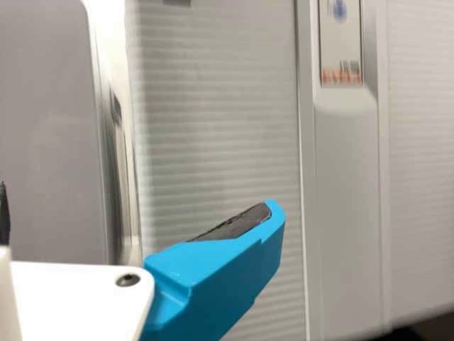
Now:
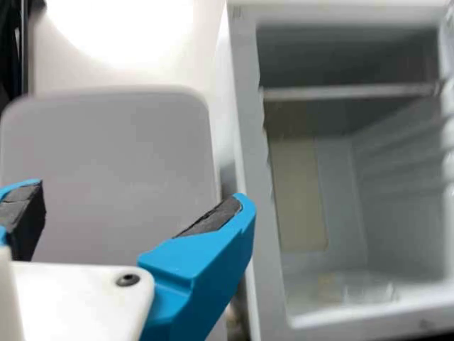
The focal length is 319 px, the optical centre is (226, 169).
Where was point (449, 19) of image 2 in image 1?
out of view
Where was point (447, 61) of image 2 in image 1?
out of view
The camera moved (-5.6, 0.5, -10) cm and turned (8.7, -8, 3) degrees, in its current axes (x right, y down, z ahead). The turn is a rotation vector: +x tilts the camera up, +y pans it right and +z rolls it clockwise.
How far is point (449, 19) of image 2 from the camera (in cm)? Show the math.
Match in image 1: out of view, so can't triangulate
Estimated depth ≈ 24.7 cm
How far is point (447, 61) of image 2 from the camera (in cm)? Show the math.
Match in image 1: out of view, so can't triangulate
Estimated depth ≈ 24.4 cm
